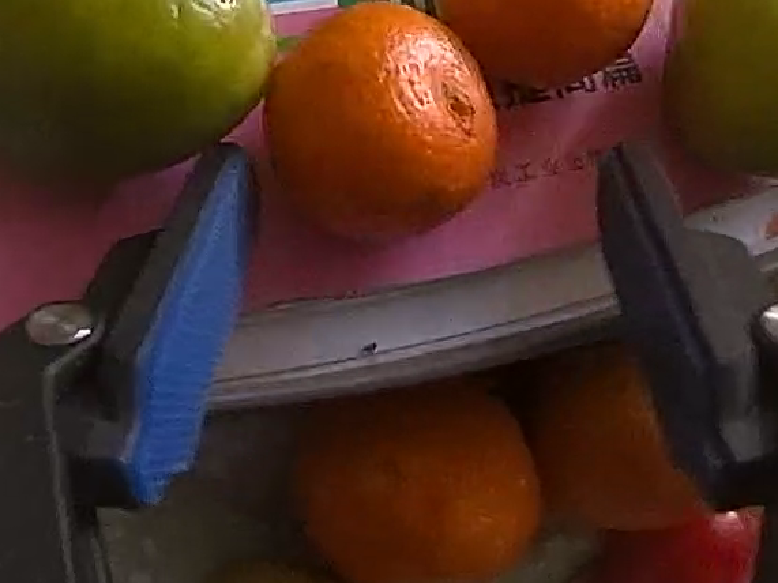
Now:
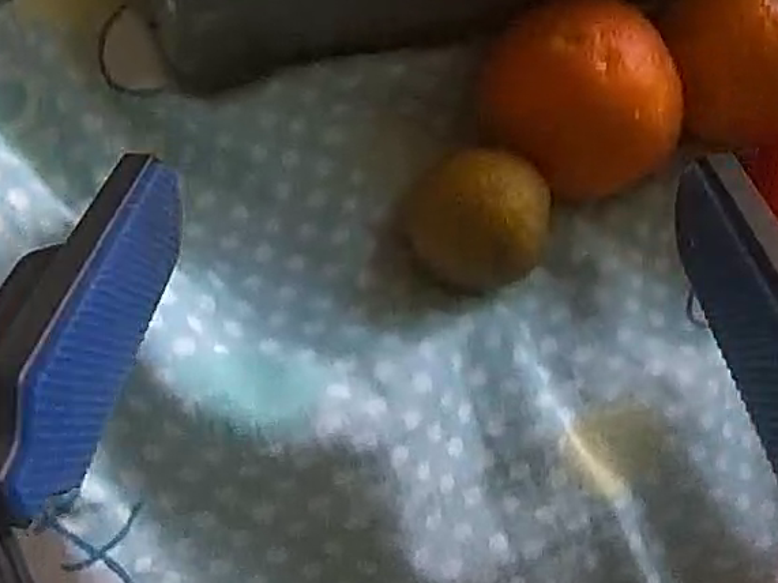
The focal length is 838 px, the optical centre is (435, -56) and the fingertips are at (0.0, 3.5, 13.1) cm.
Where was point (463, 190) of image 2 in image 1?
out of view
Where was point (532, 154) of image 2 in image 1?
[342, 575]
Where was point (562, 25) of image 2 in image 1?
[381, 451]
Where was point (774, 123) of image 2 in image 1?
[651, 523]
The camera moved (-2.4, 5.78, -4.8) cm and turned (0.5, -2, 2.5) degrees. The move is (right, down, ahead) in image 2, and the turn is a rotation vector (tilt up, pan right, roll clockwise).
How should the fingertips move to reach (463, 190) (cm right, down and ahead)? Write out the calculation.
Match in image 1: out of view, so can't triangulate
Depth: about 13.8 cm
Right of the camera: about 0.5 cm
Down from the camera: about 4.2 cm
From the fingertips = (right, down, depth) - fingertips = (0.5, 4.2, 13.8) - (0.0, 3.5, 13.1) = (0.5, 0.7, 0.7) cm
Would the fingertips close on that exact spot? maybe
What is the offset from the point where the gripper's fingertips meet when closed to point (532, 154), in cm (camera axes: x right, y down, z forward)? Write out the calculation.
Match in image 1: (342, 575)
Lens distortion: too large to triangulate
Depth: about 14.7 cm
Right of the camera = (x - centre x) * depth / focal length = (532 - 435) * 14.7 / 838 = 1.7 cm
Down from the camera = (y - centre y) * depth / focal length = (154 - (-56)) * 14.7 / 838 = 3.7 cm
From the fingertips = (right, down, depth) - fingertips = (1.7, 3.7, 14.7) - (0.0, 3.5, 13.1) = (1.7, 0.2, 1.6) cm
Would the fingertips close on that exact spot? maybe
